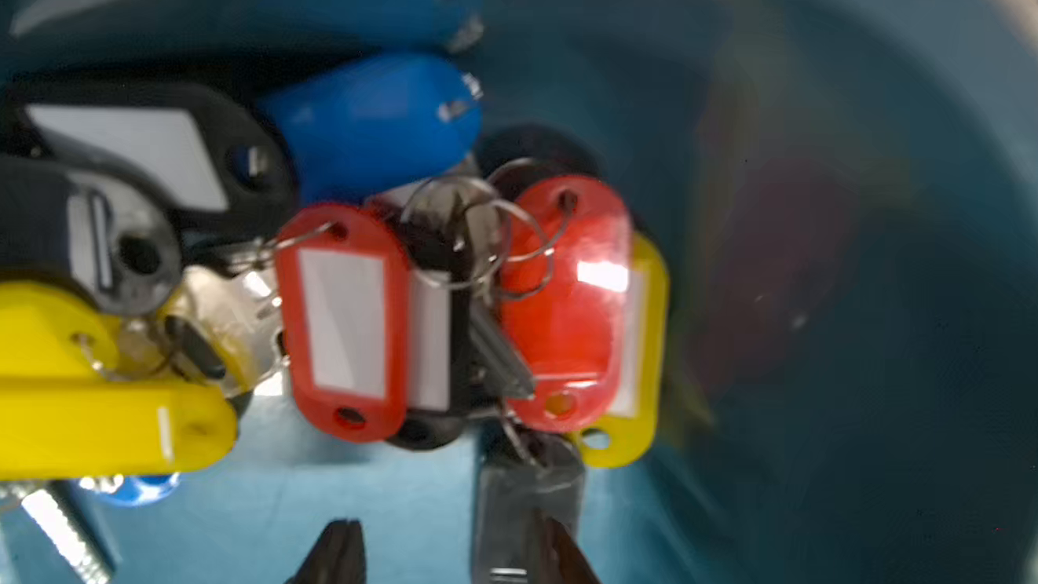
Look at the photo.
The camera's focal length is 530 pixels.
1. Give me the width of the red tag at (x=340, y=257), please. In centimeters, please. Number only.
1.9
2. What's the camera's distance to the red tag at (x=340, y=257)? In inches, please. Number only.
3.0
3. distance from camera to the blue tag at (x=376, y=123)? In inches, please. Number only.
2.9
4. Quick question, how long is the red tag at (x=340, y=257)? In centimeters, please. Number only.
3.8
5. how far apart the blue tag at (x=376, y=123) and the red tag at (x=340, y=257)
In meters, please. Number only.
0.019
